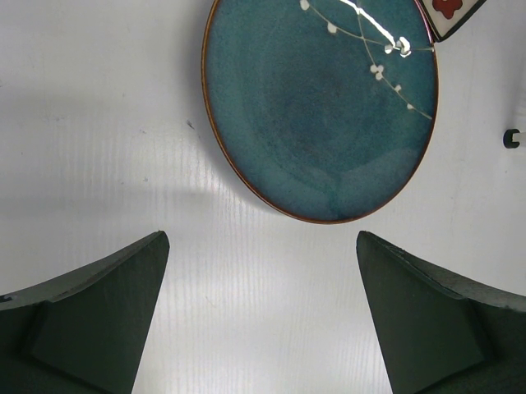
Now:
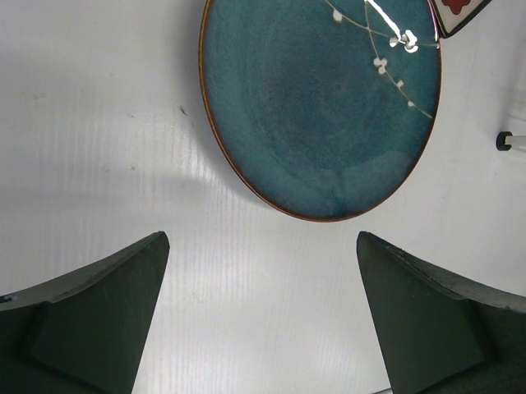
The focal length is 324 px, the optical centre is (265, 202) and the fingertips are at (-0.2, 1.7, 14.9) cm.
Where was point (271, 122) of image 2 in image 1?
[273, 131]
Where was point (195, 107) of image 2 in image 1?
[201, 120]
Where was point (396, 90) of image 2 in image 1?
[394, 94]
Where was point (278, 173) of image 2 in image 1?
[282, 179]
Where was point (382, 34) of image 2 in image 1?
[377, 42]
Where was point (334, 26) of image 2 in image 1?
[329, 38]
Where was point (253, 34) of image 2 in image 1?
[252, 51]
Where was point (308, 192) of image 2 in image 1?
[313, 196]
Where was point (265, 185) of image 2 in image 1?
[269, 190]
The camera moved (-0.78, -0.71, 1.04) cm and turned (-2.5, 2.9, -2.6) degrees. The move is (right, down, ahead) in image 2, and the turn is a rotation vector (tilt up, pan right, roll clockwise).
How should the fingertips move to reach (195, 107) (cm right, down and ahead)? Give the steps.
In image 1: (201, 120)
Lens distortion: small
Without the rotation = (201, 120) rotated by (2.5, -2.9, 2.6) degrees = (187, 100)
Parallax in x = 187 − 195 = -8 px, too small to triangulate
Estimated depth ≈ 21.8 cm
Right of the camera = (x − centre x) × depth ÷ focal length = (195 − 265) × 21.8 ÷ 324 = -4.7 cm
Down from the camera = (y − centre y) × depth ÷ focal length = (107 − 202) × 21.8 ÷ 324 = -6.4 cm
From the fingertips = (right, down, depth) − fingertips = (-4.7, -6.4, 21.8) − (-0.2, 1.7, 14.9) = (-4.5, -8.1, 6.9) cm
Between the fingers? no
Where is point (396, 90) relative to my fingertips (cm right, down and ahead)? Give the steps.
In image 1: (394, 94)
Lens distortion: small
Without the rotation = (394, 94) rotated by (2.5, -2.9, 2.6) degrees = (382, 86)
Parallax in x = 382 − 396 = -14 px
Pixels from centre = 382 − 265 = 117 px
Depth = (focal length × move right − pixels from centre × move ahead) ÷ parallax = (324 × (-0.78) − 117 × 1.04) ÷ (-14) = (-252.72 − 121.68) ÷ (-14) = -374.4 ÷ (-14) = 26.7 cm
Right of the camera ≈ 11.0 cm
Down from the camera ≈ -9.3 cm
From the fingertips = (right, down, depth) − fingertips = (11.0, -9.3, 26.7) − (-0.2, 1.7, 14.9) = (11.2, -11.0, 11.8) cm
Between the fingers? no
